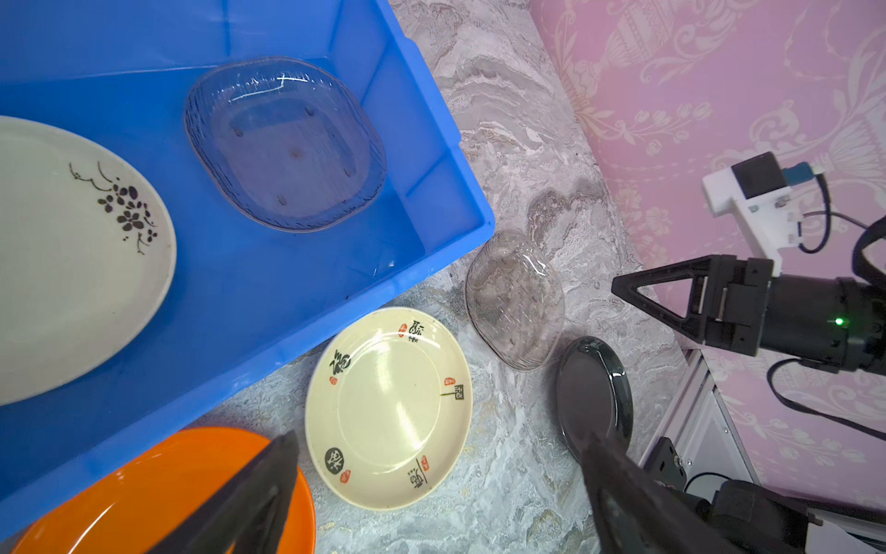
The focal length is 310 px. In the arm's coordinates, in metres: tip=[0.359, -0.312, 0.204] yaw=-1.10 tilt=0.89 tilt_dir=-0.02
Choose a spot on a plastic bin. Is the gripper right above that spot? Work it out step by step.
Plastic bin: at (296, 296)
Where the gripper would land: (321, 402)
Offset right in the picture ≈ -0.026 m
Offset up in the picture ≈ 0.077 m
Picture right, in the arm's axes = (cos(yaw), sin(yaw)) = (cos(-1.10), sin(-1.10)) = (0.454, -0.891)
Picture up, in the arm's axes = (-sin(yaw), cos(yaw)) = (0.891, 0.454)
Move = offset right × picture right + offset up × picture up = -0.026 × (0.454, -0.891) + 0.077 × (0.891, 0.454) = (0.057, 0.058) m
New position = tip + move = (0.359, -0.312) + (0.057, 0.058) = (0.416, -0.254) m
Length of the move = √(0.057² + 0.058²) = 0.081 m
Lined up (within 0.02 m)? 0.081 ≥ 0.02, so no
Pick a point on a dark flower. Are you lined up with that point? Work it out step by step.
Dark flower: at (133, 221)
Where the gripper would land: (321, 402)
Offset right in the picture ≈ -0.130 m
Offset up in the picture ≈ 0.112 m
Picture right, in the arm's axes = (cos(yaw), sin(yaw)) = (cos(-1.10), sin(-1.10)) = (0.454, -0.891)
Picture up, in the arm's axes = (-sin(yaw), cos(yaw)) = (0.891, 0.454)
Move = offset right × picture right + offset up × picture up = -0.130 × (0.454, -0.891) + 0.112 × (0.891, 0.454) = (0.041, 0.167) m
New position = tip + move = (0.359, -0.312) + (0.041, 0.167) = (0.400, -0.145) m
Length of the move = √(0.041² + 0.167²) = 0.172 m
Lined up (within 0.02 m)? 0.172 ≥ 0.02, so no
